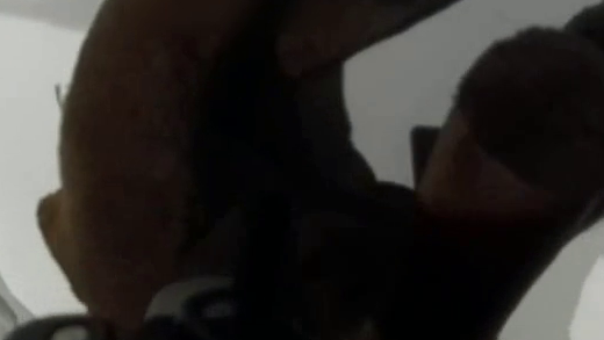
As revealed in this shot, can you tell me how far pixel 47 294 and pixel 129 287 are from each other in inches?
4.08

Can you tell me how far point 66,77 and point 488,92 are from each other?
129 mm

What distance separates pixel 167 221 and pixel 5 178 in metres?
0.101

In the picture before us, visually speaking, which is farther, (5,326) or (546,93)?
(5,326)

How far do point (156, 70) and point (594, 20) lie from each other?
3.47 inches

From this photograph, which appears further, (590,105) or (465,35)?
(465,35)

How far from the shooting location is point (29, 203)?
25.7 cm

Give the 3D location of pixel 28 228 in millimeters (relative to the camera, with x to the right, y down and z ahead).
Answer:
(-81, 17, 262)

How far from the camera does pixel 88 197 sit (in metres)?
0.177

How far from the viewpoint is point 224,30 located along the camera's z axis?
0.153 meters

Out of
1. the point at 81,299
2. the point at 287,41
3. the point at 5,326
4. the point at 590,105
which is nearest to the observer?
the point at 590,105

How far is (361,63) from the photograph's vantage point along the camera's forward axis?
19.6 cm

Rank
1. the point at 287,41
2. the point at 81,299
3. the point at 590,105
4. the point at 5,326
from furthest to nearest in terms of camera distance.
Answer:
the point at 5,326 → the point at 81,299 → the point at 287,41 → the point at 590,105

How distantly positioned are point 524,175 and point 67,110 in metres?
0.092

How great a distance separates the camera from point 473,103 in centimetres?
13.9

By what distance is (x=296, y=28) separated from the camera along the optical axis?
0.164 m

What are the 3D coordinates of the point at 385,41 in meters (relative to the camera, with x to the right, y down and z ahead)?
(0.019, -0.029, 0.191)

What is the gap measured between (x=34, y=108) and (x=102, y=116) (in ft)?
0.258

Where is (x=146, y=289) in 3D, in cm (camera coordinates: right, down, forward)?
(-3.2, 2.5, 18.2)

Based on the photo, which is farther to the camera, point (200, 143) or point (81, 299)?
point (81, 299)

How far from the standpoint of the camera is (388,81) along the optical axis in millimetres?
197

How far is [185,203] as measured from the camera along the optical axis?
0.559ft

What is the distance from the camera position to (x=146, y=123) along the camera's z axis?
0.535 ft
